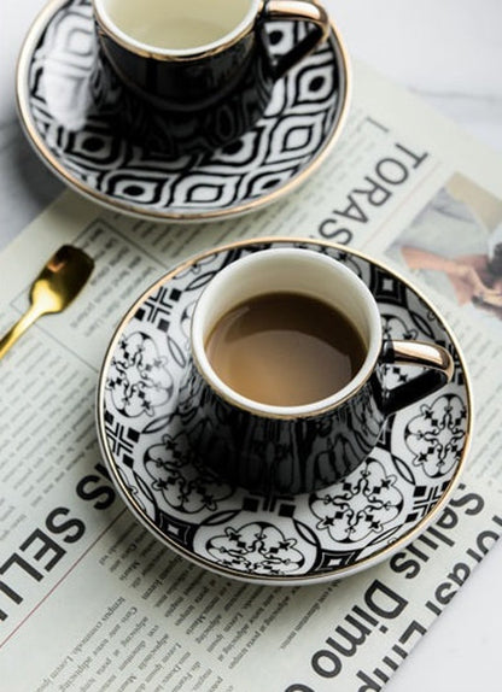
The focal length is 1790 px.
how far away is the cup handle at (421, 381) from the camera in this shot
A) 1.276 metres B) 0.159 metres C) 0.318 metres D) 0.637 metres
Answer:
D) 0.637 metres
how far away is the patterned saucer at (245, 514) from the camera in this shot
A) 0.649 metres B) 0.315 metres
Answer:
A) 0.649 metres
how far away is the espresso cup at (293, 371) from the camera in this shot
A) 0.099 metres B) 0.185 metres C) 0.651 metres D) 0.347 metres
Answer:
C) 0.651 metres
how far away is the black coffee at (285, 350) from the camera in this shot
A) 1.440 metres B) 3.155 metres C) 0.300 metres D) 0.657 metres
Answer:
D) 0.657 metres
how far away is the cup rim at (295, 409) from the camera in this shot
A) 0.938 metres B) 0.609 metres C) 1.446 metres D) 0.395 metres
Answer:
B) 0.609 metres
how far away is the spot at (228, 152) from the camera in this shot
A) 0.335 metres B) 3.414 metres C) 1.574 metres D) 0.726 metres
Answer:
D) 0.726 metres
